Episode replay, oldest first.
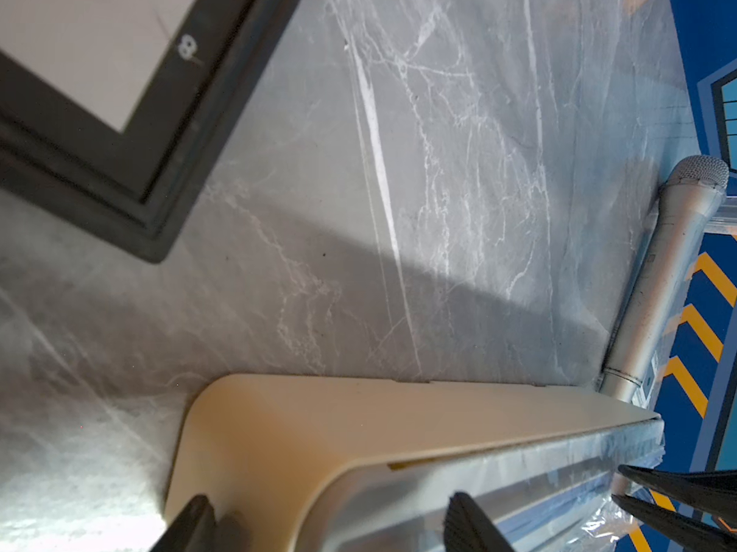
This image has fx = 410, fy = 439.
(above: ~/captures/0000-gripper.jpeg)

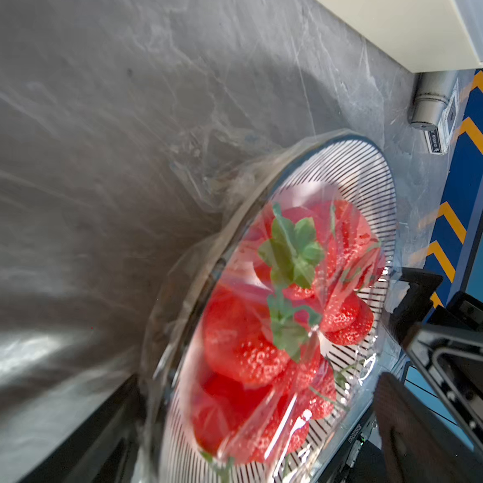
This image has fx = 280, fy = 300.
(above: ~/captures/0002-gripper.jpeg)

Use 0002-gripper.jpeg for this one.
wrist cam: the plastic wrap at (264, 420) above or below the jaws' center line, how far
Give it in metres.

0.020 m down

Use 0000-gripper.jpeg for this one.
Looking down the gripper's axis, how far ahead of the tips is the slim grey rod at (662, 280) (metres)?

0.279 m

